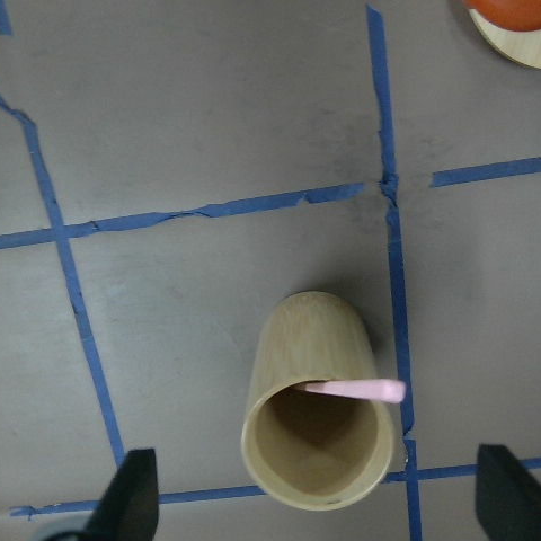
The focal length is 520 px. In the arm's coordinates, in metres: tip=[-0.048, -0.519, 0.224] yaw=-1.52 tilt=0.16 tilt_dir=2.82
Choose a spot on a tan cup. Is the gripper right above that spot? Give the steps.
Tan cup: pixel (316, 450)
Going straight down, the gripper lands at: (310, 275)
Error right in the image ≈ 0.002 m
Error up in the image ≈ -0.094 m
Image right, in the arm's axes = (cos(yaw), sin(yaw)) = (cos(-1.52), sin(-1.52)) = (0.051, -0.999)
Image up, in the arm's axes = (-sin(yaw), cos(yaw)) = (0.999, 0.051)
Move = error right · image right + error up · image up = 0.002 · (0.051, -0.999) + (-0.094) · (0.999, 0.051) = (-0.094, -0.007) m
New position = tip + move = (-0.048, -0.519) + (-0.094, -0.007) = (-0.142, -0.526) m
Distance to move = √((-0.094)² + (-0.007)²) = 0.094 m
Lined up (within 0.02 m)? 0.094 ≥ 0.02, so no
